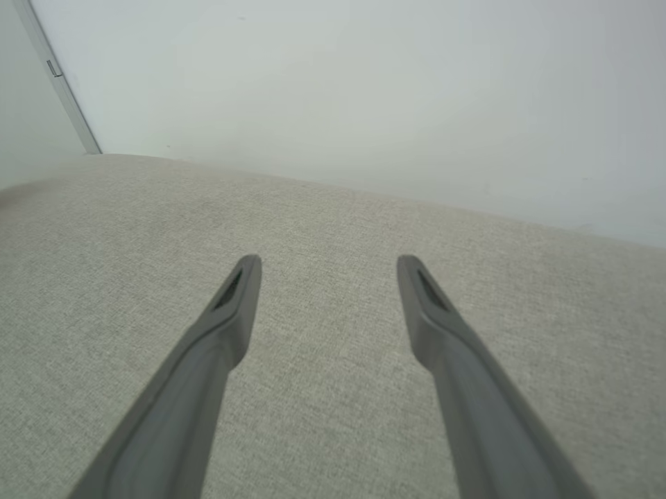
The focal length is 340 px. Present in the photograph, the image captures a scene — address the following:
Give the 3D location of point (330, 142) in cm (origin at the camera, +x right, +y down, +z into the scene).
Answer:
(-0.4, -17.4, 54.5)

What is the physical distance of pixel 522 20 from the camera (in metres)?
0.357

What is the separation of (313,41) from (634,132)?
40.9 cm

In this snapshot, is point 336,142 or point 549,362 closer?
point 549,362

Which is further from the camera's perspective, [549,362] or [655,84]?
[655,84]

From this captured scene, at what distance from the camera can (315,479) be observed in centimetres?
14.6

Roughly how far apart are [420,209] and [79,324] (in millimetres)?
298

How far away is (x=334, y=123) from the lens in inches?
20.51

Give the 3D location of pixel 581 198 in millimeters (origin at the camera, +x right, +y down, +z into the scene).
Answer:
(318, -66, 433)

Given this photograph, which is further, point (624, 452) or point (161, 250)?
point (161, 250)

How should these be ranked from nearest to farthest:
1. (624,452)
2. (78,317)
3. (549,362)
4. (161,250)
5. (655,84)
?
(624,452), (549,362), (78,317), (161,250), (655,84)

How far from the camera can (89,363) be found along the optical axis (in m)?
0.196

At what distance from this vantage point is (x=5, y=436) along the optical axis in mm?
164

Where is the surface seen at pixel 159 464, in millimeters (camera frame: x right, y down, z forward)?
(-28, 35, 54)

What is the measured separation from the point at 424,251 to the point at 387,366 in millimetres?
112

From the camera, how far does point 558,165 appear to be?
42.2 centimetres

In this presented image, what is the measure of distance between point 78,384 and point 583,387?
274 mm

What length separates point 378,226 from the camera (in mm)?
303

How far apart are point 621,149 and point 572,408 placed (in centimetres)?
36.3

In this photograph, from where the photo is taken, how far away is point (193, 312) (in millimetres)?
225

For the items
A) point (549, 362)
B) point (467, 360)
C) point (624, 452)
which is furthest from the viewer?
point (549, 362)

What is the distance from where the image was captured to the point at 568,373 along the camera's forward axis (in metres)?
0.179

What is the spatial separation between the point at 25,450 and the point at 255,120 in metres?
0.539
